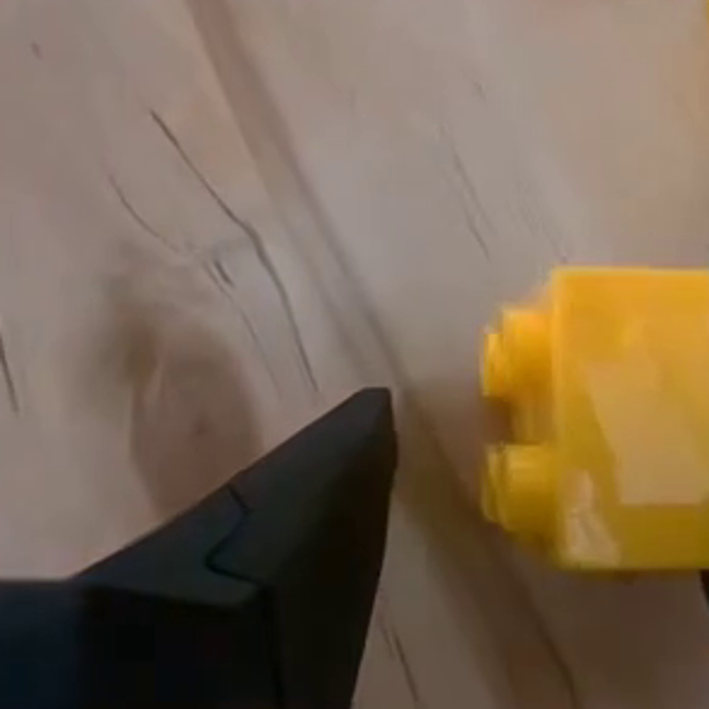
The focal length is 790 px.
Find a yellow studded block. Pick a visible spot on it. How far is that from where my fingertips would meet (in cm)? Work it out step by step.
Where the fingertips would meet: pixel (542, 429), depth: about 11.0 cm
Yellow studded block: pixel (606, 490), depth: about 7.8 cm
Ahead = object depth - fingertip depth = 7.8 - 11.0 = -3.2 cm
Right of the fingertips: about 0.3 cm
Down from the fingertips: about 0.1 cm
Distance = sqrt(ahead^2 + right^2 + down^2) = sqrt((-3.2)^2 + 0.3^2 + 0.1^2) = 3.2 cm
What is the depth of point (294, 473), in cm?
7.8
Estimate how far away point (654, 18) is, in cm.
12.8
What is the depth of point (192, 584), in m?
0.058
